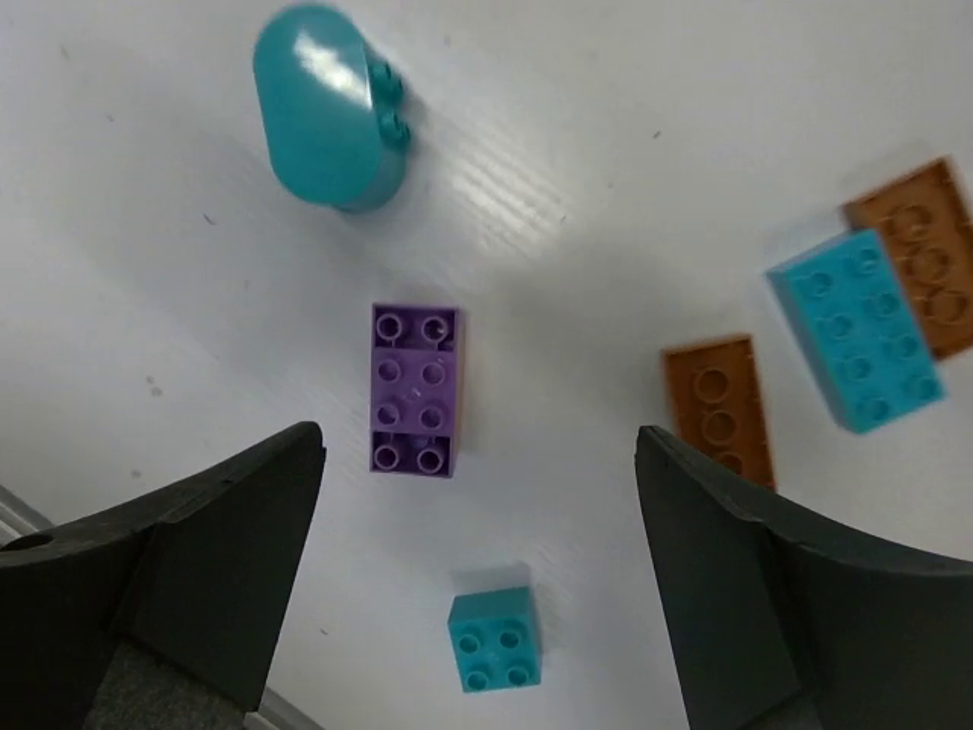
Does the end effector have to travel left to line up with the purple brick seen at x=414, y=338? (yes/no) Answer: yes
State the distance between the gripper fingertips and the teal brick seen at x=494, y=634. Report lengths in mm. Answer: The gap is 117mm.
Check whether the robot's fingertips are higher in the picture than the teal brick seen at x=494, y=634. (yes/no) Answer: Yes.
